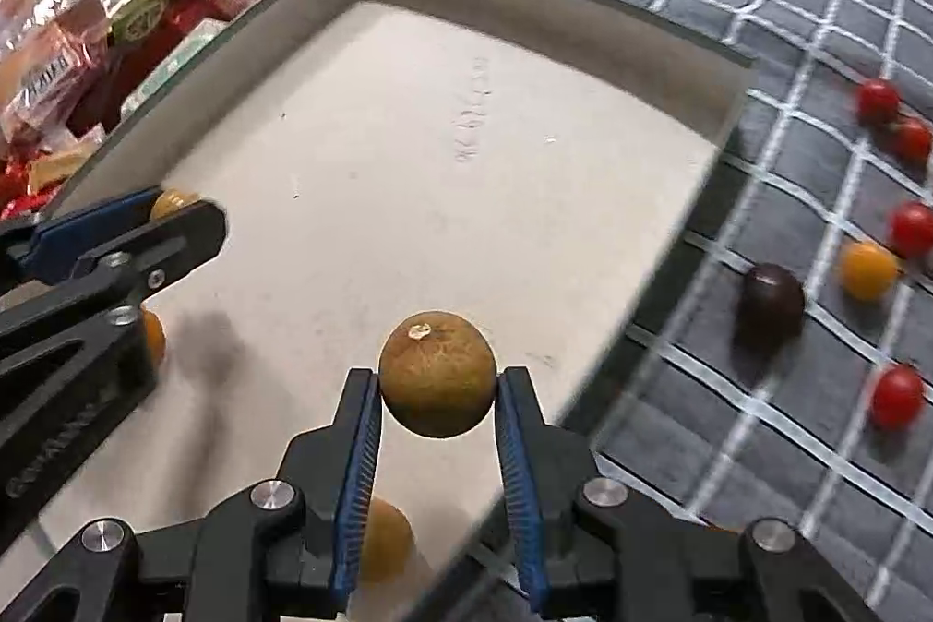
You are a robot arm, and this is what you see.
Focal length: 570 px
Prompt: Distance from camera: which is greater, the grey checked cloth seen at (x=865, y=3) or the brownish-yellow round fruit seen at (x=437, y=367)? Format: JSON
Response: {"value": "grey checked cloth"}

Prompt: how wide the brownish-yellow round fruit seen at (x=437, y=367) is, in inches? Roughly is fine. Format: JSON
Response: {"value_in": 1}

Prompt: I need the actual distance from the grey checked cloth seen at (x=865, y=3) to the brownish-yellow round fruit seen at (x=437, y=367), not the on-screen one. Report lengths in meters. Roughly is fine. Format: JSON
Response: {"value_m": 0.32}

